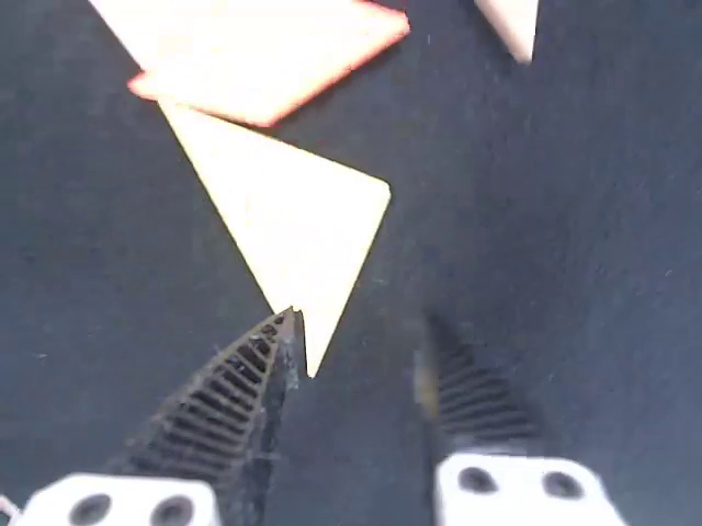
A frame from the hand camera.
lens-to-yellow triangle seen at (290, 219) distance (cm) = 15.8
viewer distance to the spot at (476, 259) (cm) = 18.1
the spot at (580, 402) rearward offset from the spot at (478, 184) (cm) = 4.8
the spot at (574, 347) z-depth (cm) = 20.8
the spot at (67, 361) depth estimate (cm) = 15.5
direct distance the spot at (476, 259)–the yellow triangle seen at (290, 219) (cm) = 7.0
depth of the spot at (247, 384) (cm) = 10.0
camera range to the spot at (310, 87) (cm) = 14.4
